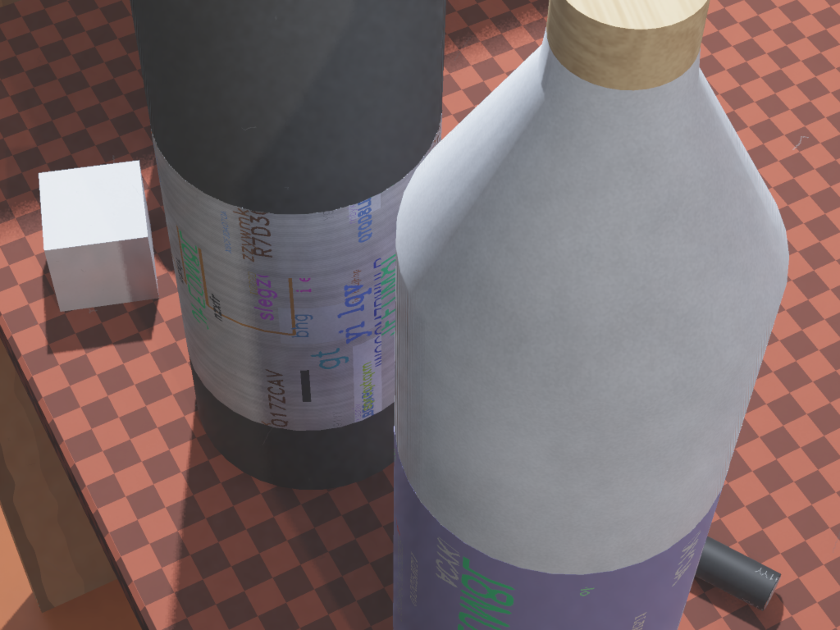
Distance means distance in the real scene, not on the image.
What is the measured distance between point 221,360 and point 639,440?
0.221 meters

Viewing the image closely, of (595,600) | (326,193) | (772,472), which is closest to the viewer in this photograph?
(595,600)

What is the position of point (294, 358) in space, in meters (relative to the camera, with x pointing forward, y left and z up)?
(0.537, 0.040, -0.014)

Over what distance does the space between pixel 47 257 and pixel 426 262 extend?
0.296 metres

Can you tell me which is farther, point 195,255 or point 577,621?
point 195,255

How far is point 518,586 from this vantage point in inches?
16.61

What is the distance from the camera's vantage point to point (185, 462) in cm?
61.0

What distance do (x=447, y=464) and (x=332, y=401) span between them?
0.549 ft

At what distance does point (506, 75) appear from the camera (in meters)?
0.728

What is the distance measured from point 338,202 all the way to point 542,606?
0.130 meters

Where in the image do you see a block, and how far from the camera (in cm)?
(98, 235), 62.3 cm

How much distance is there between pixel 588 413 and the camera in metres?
0.354

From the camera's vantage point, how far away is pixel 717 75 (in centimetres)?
73.0

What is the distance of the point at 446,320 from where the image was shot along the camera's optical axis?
35.8cm

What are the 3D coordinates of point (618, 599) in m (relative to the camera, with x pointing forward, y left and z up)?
(0.429, -0.051, -0.072)

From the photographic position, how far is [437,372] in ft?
1.220

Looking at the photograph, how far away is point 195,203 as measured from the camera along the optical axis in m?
0.492

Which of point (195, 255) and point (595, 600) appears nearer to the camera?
point (595, 600)
